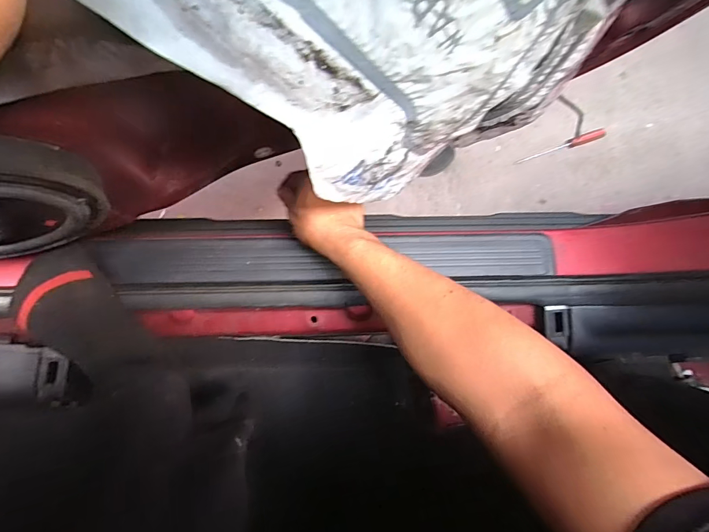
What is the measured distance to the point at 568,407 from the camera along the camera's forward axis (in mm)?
229

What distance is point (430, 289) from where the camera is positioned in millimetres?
315

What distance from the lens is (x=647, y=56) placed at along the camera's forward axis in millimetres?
923

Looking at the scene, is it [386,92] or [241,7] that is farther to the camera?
[386,92]

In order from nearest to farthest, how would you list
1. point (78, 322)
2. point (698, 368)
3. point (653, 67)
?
point (78, 322) → point (698, 368) → point (653, 67)

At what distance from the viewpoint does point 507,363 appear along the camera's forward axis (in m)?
0.257

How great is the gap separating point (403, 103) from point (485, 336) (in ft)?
0.550

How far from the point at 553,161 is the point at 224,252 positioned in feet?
2.681

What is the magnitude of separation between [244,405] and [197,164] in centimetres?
30.1

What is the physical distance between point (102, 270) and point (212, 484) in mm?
259

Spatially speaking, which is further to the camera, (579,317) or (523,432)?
(579,317)

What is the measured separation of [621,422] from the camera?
0.220 m

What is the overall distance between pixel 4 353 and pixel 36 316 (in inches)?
2.21

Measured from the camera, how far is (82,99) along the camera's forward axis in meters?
0.282

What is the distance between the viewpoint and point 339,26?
17.6 cm

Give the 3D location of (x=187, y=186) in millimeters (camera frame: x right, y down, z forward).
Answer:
(-187, -89, 427)

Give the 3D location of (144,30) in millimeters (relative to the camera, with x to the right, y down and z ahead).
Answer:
(-78, -87, 142)

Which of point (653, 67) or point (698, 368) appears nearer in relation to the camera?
point (698, 368)

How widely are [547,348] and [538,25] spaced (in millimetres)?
209

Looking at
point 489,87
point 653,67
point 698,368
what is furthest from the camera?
point 653,67

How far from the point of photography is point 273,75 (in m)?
0.179

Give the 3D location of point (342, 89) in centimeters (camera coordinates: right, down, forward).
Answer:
(-0.7, -9.9, 21.4)

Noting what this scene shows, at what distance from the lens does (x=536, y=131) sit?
91.5cm
